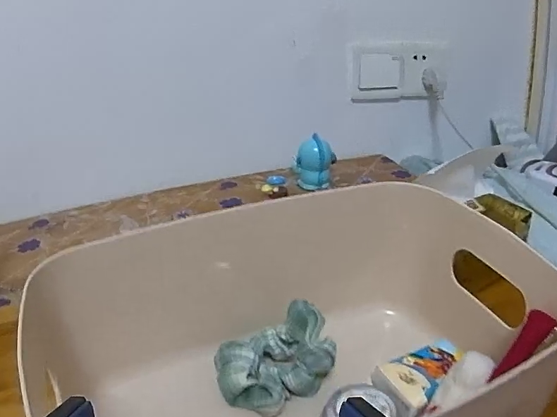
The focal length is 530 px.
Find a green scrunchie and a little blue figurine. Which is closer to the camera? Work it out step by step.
Green scrunchie: at (273, 362), depth ≈ 36.4 cm
Little blue figurine: at (315, 162), depth ≈ 64.2 cm
Depths: 36.4 < 64.2
Answer: green scrunchie
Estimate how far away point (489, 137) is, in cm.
82.9
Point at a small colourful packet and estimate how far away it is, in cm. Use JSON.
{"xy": [418, 373], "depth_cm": 34.3}
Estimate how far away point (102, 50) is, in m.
0.582
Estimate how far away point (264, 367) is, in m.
0.359
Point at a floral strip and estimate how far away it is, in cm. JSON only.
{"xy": [149, 208], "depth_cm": 65.6}
